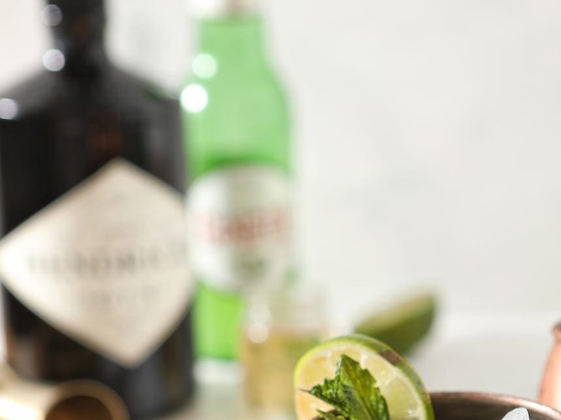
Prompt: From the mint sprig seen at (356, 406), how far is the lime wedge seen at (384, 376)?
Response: 14 mm

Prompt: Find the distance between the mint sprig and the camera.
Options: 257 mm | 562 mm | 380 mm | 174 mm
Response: 562 mm

